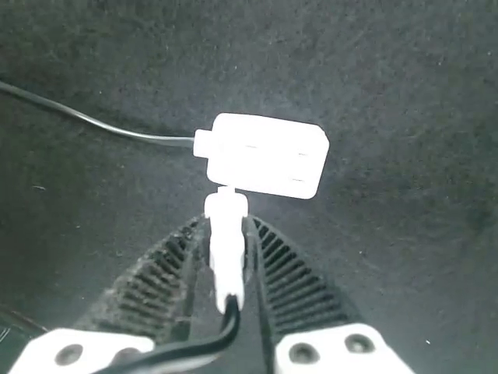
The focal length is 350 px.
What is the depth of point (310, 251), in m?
0.19
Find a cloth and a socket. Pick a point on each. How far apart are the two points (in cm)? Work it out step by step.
Cloth: pixel (389, 70), depth ≈ 15.0 cm
Socket: pixel (264, 154), depth ≈ 14.8 cm
Gap across the image ≈ 6.3 cm
Depth gap = 15.0 − 14.8 = 0.2 cm
Distance = √(gap across the image² + depth gap²) = √(6.3² + 0.2²) = 6.3 cm
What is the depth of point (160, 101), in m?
0.16
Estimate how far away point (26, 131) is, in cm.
16.7
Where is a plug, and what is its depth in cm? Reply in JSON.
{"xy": [226, 261], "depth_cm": 11.9}
